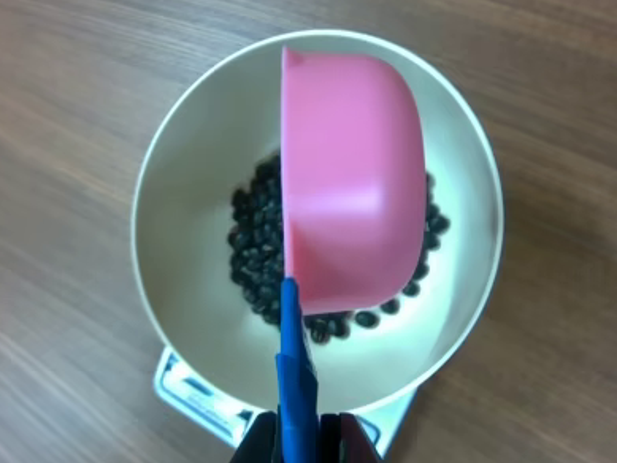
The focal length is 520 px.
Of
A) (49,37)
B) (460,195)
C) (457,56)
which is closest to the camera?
(460,195)

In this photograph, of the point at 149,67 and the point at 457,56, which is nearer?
the point at 457,56

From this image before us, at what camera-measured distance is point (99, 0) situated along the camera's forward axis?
40.3cm

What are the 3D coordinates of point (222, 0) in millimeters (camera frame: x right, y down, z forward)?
(-60, -161, 365)

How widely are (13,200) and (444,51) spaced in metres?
0.347

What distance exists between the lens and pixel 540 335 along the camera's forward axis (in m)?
0.278

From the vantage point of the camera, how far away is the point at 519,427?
0.277 meters

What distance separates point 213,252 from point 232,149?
5.7cm

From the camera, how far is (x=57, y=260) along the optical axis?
1.296 ft

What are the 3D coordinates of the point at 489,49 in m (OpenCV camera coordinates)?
(0.105, -0.105, 0.301)

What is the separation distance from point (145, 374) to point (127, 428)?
4.2cm

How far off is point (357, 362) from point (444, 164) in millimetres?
107

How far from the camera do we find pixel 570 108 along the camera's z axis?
28.4cm

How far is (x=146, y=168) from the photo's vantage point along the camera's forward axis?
249mm

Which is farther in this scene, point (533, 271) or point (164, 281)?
point (533, 271)

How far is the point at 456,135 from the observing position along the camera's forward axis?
0.726 ft

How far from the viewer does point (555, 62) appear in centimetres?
28.8

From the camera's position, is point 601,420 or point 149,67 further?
point 149,67

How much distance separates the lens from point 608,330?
267 millimetres

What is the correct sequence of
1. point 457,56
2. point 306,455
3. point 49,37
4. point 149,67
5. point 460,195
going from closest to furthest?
1. point 306,455
2. point 460,195
3. point 457,56
4. point 149,67
5. point 49,37

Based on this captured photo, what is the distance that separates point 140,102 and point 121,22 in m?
0.067

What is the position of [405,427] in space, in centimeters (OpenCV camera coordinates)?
(5.7, 11.5, 29.8)

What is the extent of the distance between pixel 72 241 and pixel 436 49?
0.964 ft
